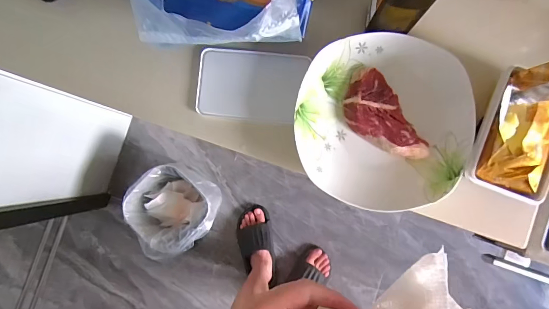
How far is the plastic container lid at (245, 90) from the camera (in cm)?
40.7
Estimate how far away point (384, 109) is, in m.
0.378
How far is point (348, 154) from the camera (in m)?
0.362
